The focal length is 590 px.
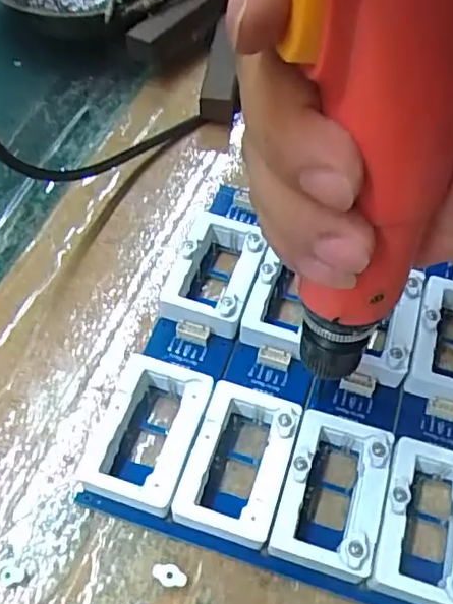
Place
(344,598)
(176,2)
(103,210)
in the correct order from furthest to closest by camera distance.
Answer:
(176,2) > (103,210) > (344,598)

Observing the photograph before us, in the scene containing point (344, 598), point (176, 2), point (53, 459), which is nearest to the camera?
point (344, 598)

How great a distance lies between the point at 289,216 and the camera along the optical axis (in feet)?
0.542

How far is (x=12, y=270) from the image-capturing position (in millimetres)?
310

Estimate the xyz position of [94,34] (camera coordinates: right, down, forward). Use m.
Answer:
(-0.088, -0.178, 0.402)

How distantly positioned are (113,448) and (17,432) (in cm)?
4.9

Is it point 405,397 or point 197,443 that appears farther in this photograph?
point 405,397

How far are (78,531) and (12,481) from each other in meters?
0.036

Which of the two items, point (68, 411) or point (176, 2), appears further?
point (176, 2)

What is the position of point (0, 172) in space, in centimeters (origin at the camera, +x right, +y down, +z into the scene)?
(-13.4, -7.7, 35.5)

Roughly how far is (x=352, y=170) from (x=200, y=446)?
0.144m

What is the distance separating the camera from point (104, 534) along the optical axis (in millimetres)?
241

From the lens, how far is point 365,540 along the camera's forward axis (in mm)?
224

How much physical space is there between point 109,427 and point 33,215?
5.76 inches

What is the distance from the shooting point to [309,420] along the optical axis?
0.253 meters

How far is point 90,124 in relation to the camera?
0.378m

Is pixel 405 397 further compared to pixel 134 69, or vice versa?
pixel 134 69

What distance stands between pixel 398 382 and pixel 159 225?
0.153m

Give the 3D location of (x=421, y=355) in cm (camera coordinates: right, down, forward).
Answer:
(9.0, 2.5, 27.0)

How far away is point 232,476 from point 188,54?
12.00 inches

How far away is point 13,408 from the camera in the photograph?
268 millimetres

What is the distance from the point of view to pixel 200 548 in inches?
9.37

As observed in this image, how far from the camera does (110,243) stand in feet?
1.057
